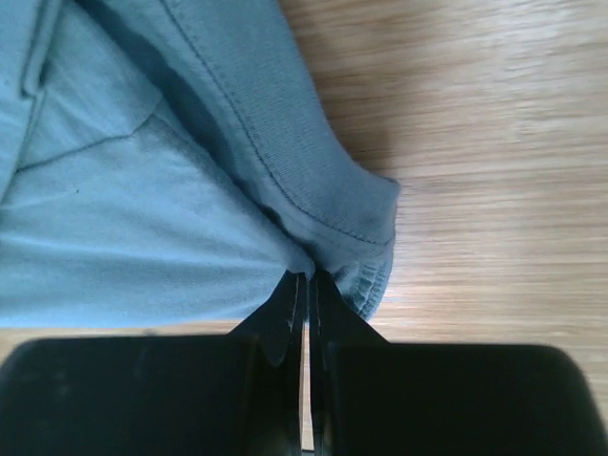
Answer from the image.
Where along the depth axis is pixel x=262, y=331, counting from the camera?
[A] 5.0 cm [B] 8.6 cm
B
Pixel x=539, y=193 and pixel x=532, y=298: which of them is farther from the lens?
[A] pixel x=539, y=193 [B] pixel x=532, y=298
B
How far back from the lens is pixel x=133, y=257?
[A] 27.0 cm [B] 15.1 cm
B
